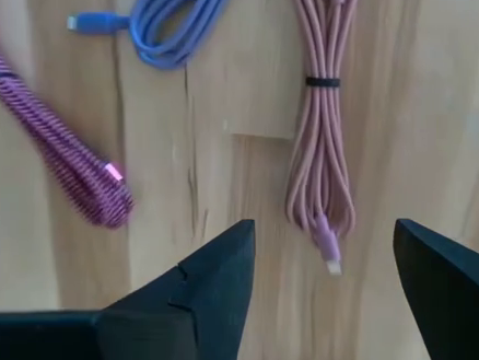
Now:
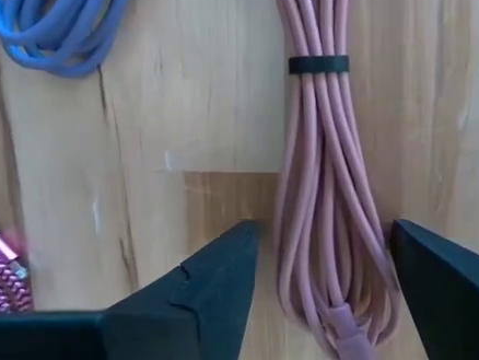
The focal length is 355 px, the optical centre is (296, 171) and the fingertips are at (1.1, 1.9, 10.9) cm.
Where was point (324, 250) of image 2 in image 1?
[314, 185]
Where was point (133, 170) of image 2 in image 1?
[202, 129]
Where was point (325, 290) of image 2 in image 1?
[312, 208]
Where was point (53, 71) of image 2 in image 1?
[160, 68]
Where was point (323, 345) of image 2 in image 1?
[309, 241]
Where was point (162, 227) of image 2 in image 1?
[216, 166]
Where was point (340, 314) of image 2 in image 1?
[321, 224]
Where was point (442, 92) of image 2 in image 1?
[390, 99]
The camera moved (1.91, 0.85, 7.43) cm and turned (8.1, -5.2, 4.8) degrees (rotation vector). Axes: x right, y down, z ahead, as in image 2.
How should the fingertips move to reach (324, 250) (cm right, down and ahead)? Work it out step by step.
Same point in image 1: (314, 185)
Lens distortion: small
Corrected for the turn = (314, 185) rotated by (-8.1, 5.2, -4.8) degrees = (350, 233)
Shift in x = 350 - 324 = 26 px
Pixels from centre = 350 - 296 = 54 px
Depth = (focal length * move right - pixels from centre * move ahead) / shift = (355 * 1.91 - 54 * 7.43) / 26 = (678.05 - 401.22) / 26 = 276.83 / 26 = 10.6 cm
Right of the camera = (x - centre x) * depth / focal length = (324 - 296) * 10.6 / 355 = 0.8 cm
Down from the camera = (y - centre y) * depth / focal length = (250 - 171) * 10.6 / 355 = 2.4 cm
From the fingertips = (right, down, depth) - fingertips = (0.8, 2.4, 10.6) - (1.1, 1.9, 10.9) = (-0.3, 0.5, -0.3) cm
Between the fingers? yes
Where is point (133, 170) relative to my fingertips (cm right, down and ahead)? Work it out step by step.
Same point in image 1: (202, 129)
Lens distortion: small
Corrected for the turn = (202, 129) rotated by (-8.1, 5.2, -4.8) degrees = (235, 186)
Shift in x = 235 - 133 = 102 px
Pixels from centre = 235 - 296 = -61 px
Depth = (focal length * move right - pixels from centre * move ahead) / shift = (355 * 1.91 - (-61) * 7.43) / 102 = (678.05 - (-453.23)) / 102 = 1131.28 / 102 = 11.1 cm
Right of the camera = (x - centre x) * depth / focal length = (133 - 296) * 11.1 / 355 = -5.1 cm
Down from the camera = (y - centre y) * depth / focal length = (170 - 171) * 11.1 / 355 = 0.0 cm
From the fingertips = (right, down, depth) - fingertips = (-5.1, 0.0, 11.1) - (1.1, 1.9, 10.9) = (-6.2, -1.9, 0.2) cm
Between the fingers? no
